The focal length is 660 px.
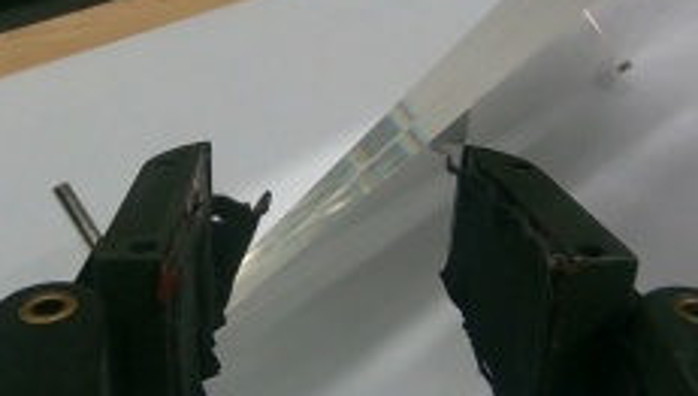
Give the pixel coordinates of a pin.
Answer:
(77, 213)

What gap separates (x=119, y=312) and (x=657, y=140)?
0.336 m

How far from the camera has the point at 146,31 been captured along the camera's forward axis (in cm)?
42.0

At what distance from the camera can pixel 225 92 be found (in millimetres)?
342

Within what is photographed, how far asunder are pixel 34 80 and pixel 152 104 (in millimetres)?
69

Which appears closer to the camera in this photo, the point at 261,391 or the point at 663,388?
the point at 663,388

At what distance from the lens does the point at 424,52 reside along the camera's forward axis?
0.397 metres

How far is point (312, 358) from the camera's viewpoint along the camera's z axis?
222 mm

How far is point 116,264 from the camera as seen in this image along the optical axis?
72 millimetres

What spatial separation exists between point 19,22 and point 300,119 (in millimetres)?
1626

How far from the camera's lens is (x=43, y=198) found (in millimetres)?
266

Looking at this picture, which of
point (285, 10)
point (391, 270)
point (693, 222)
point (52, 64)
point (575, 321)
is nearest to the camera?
point (575, 321)

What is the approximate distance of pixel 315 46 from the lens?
1.281 ft

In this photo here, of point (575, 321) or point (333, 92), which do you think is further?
point (333, 92)

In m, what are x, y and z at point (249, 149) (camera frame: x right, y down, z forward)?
(-0.048, -0.023, 0.306)

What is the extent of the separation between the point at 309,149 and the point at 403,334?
0.110m

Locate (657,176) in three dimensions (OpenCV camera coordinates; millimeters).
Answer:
(144, -10, 327)

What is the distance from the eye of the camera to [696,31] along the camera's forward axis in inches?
18.13
